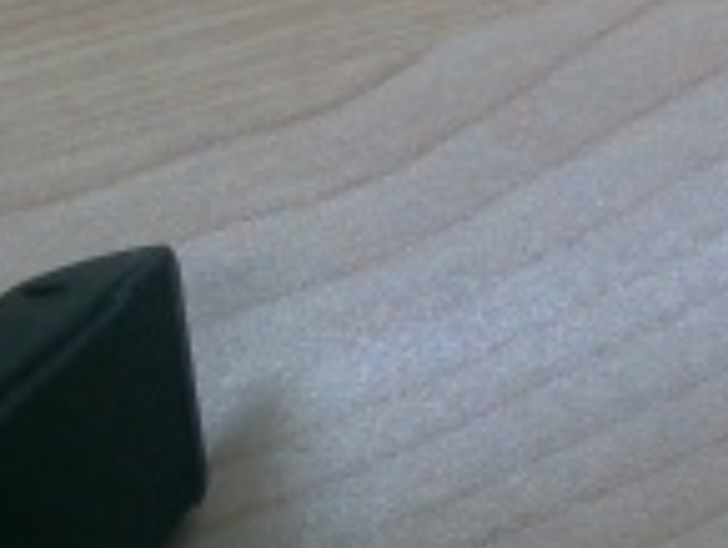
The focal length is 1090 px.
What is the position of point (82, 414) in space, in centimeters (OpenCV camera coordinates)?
(-1.8, 0.9, 7.8)

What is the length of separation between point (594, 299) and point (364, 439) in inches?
1.03

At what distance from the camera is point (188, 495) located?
0.337 feet

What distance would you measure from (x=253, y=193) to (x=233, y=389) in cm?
2.1

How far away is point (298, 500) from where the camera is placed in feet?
0.348

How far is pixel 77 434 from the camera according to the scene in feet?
0.255

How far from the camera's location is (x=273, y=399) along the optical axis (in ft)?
0.362

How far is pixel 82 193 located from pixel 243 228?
0.059 feet

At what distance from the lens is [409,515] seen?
103mm

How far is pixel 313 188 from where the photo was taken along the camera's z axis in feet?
0.387

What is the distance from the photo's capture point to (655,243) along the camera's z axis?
108 mm

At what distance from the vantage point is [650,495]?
0.326ft

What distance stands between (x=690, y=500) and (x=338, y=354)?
0.037 m

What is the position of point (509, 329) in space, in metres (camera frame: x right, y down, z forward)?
(0.015, 0.005, 0.108)

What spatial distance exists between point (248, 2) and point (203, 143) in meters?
0.018

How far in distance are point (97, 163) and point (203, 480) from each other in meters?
0.038

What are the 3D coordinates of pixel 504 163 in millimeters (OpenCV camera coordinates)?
(15, -12, 115)

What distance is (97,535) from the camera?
8.0 centimetres
